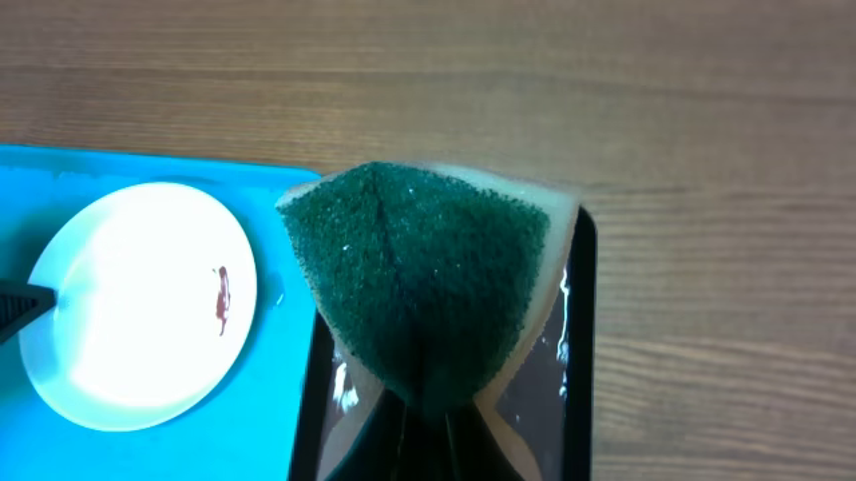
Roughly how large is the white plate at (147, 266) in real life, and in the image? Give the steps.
Physical span ≈ 19.4 cm
Edges: (45, 400), (230, 215)
Apparent span = √((230 - 45)² + (400 - 215)²) = 262 px
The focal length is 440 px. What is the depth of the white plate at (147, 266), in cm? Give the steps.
Distance = focal length · physical span / apparent span = 440 · 19.4 / 262 = 32.6 cm
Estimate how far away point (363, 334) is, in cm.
7.8
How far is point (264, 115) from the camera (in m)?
0.384
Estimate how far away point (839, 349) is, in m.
0.301
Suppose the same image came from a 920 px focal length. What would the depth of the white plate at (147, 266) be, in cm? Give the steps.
Distance = focal length · physical span / apparent span = 920 · 19.4 / 262 = 68.1 cm
